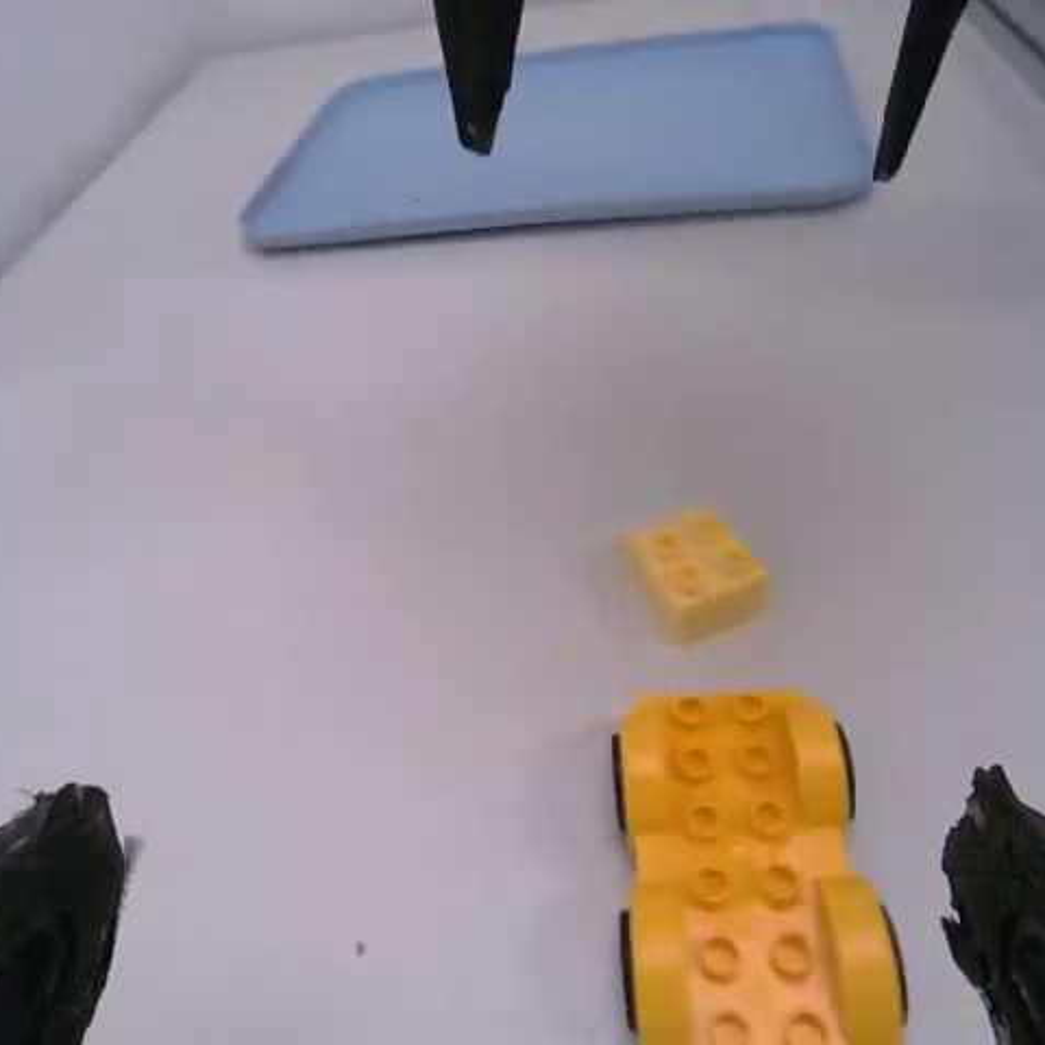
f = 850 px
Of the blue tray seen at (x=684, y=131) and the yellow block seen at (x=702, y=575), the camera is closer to the yellow block.
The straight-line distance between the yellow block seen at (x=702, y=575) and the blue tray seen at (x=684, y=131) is 38 cm.
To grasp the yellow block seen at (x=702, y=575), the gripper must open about 3 cm.
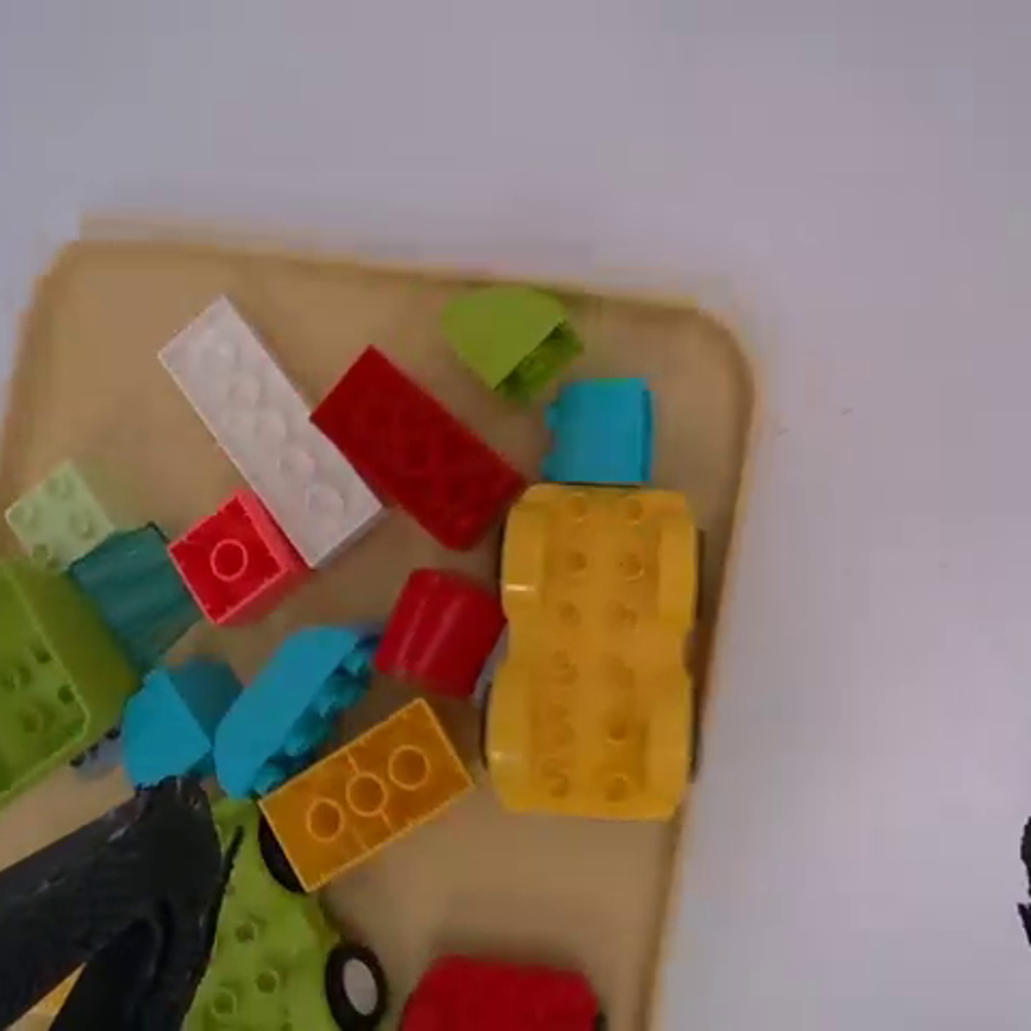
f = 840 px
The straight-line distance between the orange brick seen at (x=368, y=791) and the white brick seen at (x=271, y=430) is 13 cm.
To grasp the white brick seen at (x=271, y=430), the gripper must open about 3 cm.
